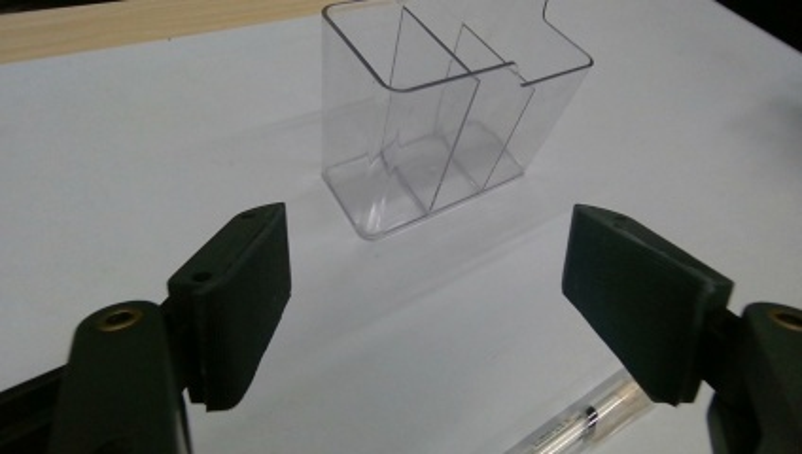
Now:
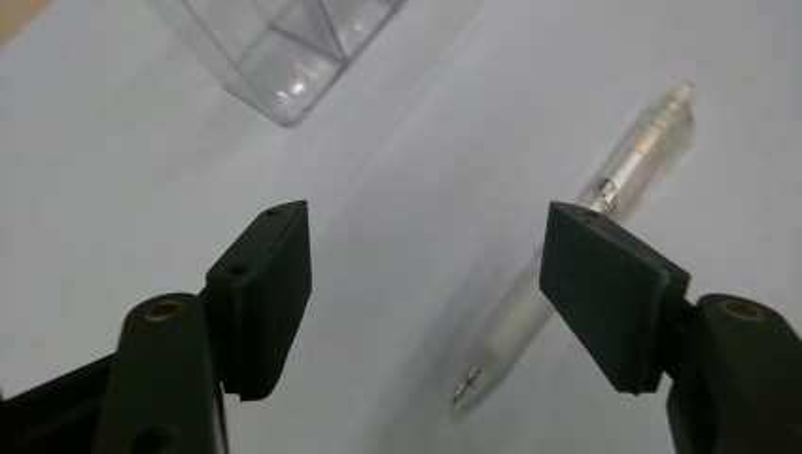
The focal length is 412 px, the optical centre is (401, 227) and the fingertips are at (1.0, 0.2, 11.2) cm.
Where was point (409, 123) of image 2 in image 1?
[459, 285]
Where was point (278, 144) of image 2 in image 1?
[349, 248]
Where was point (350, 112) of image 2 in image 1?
[417, 252]
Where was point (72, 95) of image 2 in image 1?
[190, 115]
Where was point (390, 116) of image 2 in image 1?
[446, 271]
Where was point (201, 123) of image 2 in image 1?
[291, 197]
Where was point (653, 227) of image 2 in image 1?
out of view
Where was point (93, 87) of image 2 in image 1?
[211, 119]
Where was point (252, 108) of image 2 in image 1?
[341, 208]
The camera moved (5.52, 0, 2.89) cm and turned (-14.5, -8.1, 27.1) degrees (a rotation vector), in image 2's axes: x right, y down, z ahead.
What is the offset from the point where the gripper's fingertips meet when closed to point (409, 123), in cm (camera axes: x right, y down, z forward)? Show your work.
Same point in image 1: (459, 285)
Lens distortion: small
With the camera's turn undone = (459, 285) rotated by (14.5, 8.1, -27.1) degrees = (515, 136)
Disparity in x = 515 - 409 = 106 px
Pixels from centre = 515 - 401 = 114 px
Depth = (focal length · move right - pixels from centre · move ahead) / disparity = (412 · 5.52 - 114 · 2.89) / 106 = (2274.24 - 329.46) / 106 = 1944.78 / 106 = 18.3 cm
Right of the camera = (x - centre x) · depth / focal length = (409 - 401) · 18.3 / 412 = 0.4 cm
Down from the camera = (y - centre y) · depth / focal length = (123 - 227) · 18.3 / 412 = -4.6 cm
From the fingertips = (right, down, depth) - fingertips = (0.4, -4.6, 18.3) - (1.0, 0.2, 11.2) = (-0.6, -4.8, 7.1) cm
Between the fingers? no
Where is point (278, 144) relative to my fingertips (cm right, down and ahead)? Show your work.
Same point in image 1: (349, 248)
Lens distortion: small
With the camera's turn undone = (349, 248) rotated by (14.5, 8.1, -27.1) degrees = (396, 155)
Disparity in x = 396 - 278 = 118 px
Pixels from centre = 396 - 401 = -5 px
Depth = (focal length · move right - pixels from centre · move ahead) / disparity = (412 · 5.52 - (-5) · 2.89) / 118 = (2274.24 - (-14.45)) / 118 = 2288.69 / 118 = 19.4 cm
Right of the camera = (x - centre x) · depth / focal length = (278 - 401) · 19.4 / 412 = -5.8 cm
Down from the camera = (y - centre y) · depth / focal length = (144 - 227) · 19.4 / 412 = -3.9 cm
From the fingertips = (right, down, depth) - fingertips = (-5.8, -3.9, 19.4) - (1.0, 0.2, 11.2) = (-6.8, -4.1, 8.2) cm
Between the fingers? no
